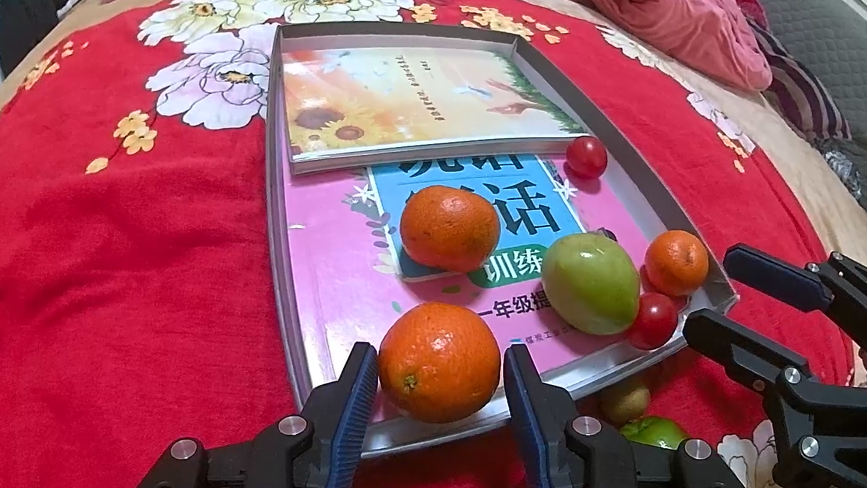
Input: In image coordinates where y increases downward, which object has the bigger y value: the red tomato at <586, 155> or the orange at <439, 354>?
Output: the orange
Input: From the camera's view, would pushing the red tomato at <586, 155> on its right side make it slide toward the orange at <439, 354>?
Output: yes
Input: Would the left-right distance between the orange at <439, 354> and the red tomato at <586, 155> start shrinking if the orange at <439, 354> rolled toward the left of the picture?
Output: no
